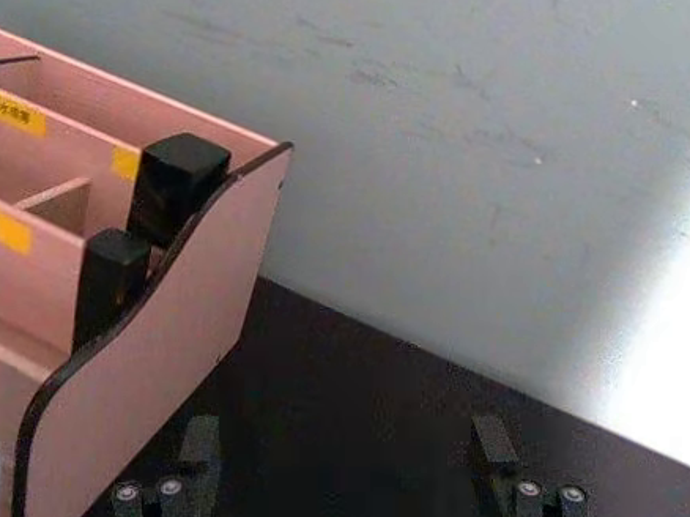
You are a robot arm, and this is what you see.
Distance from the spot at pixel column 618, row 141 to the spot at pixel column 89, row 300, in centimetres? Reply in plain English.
The real-world distance between the spot at pixel column 89, row 300 and the spot at pixel column 618, row 141 is approximately 31.3 centimetres.
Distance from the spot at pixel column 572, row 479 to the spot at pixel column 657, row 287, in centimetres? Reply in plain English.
The real-world distance between the spot at pixel column 657, row 287 and the spot at pixel column 572, row 479 is approximately 13.4 centimetres.
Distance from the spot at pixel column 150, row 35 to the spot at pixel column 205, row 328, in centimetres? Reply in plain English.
The real-world distance between the spot at pixel column 205, row 328 and the spot at pixel column 150, row 35 is approximately 23.6 centimetres.
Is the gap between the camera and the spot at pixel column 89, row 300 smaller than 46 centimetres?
yes
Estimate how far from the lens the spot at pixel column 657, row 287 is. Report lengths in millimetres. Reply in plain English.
Relative to the camera, the spot at pixel column 657, row 287 sits at a depth of 409 millimetres.
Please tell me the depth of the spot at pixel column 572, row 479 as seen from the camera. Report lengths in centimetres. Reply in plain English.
In this image, the depth of the spot at pixel column 572, row 479 is roughly 38.5 centimetres.
